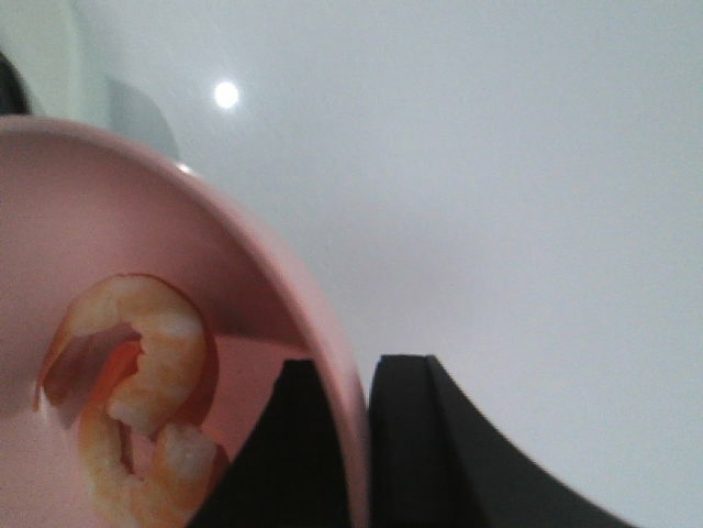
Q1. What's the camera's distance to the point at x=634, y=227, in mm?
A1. 256

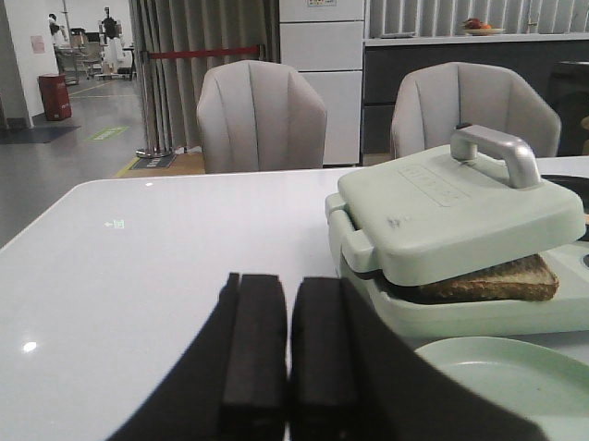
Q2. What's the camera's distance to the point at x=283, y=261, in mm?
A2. 562

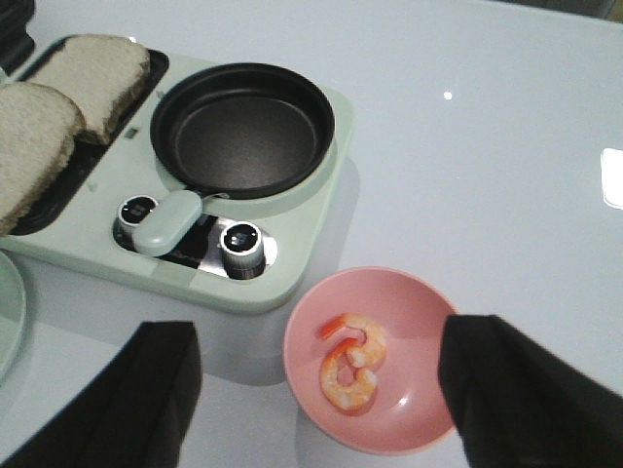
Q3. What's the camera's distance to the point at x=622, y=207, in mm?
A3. 485

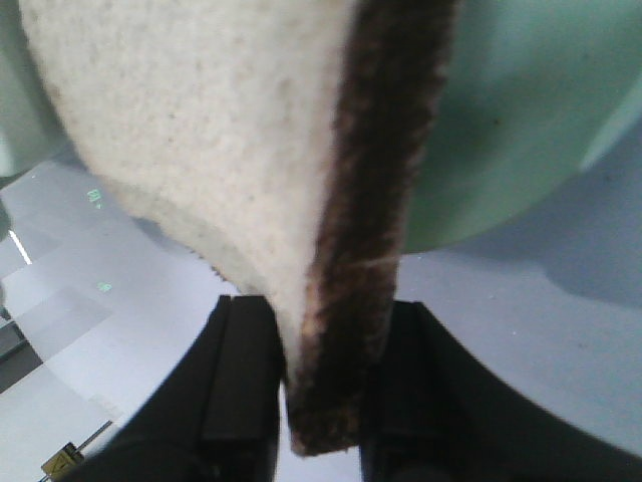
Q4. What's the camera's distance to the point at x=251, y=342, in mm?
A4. 93

